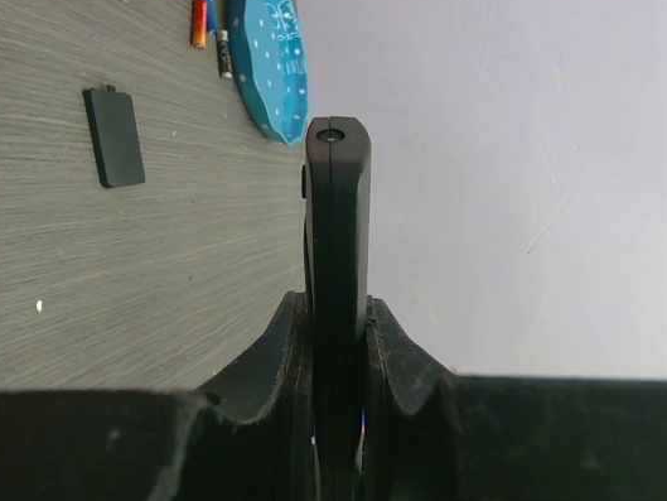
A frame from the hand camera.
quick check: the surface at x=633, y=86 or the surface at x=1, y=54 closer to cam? The surface at x=1, y=54
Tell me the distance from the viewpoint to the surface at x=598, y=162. Approximately 69.0 cm
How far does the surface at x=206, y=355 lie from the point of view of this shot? Approximately 39.3 cm
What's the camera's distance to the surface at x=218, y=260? Approximately 42.6 cm
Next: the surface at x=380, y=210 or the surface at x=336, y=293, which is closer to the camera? The surface at x=336, y=293
